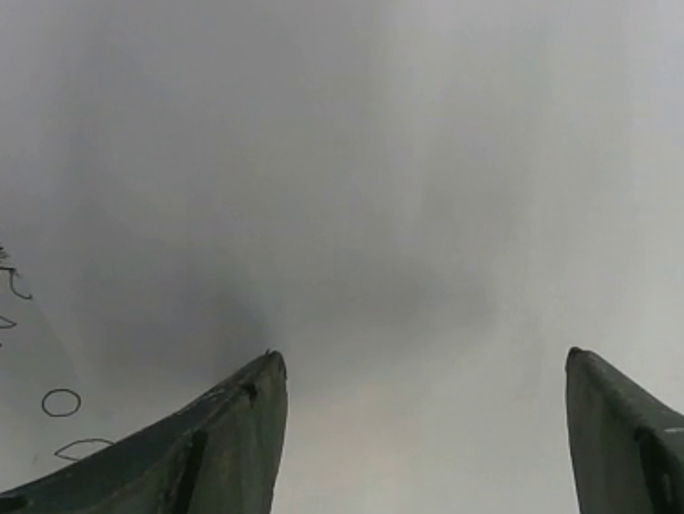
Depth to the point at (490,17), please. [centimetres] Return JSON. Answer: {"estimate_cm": 15.7}
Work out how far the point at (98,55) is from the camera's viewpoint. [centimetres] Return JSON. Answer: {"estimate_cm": 13.0}
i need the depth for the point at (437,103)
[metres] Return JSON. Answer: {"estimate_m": 0.157}
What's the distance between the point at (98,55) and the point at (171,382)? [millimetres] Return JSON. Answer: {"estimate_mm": 62}
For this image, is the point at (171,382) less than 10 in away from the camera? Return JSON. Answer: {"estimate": true}
